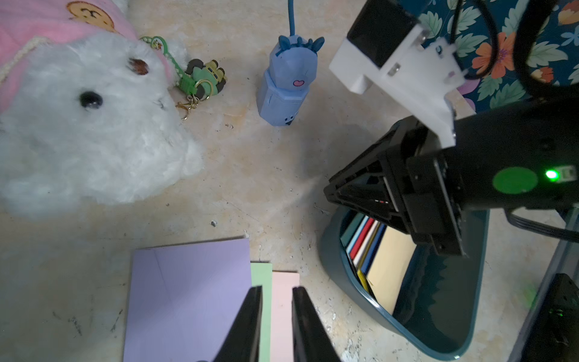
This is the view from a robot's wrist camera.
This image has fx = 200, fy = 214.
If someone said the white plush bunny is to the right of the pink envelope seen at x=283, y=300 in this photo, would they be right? no
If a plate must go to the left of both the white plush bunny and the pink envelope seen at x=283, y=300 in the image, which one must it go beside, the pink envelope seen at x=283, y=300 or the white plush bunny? the white plush bunny
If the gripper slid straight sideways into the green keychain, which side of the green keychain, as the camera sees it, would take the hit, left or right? right
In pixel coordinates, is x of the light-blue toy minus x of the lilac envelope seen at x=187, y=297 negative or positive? positive
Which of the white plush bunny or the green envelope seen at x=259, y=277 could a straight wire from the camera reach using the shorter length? the white plush bunny
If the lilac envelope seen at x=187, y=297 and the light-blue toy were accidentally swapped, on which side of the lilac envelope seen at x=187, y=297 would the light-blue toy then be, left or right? left
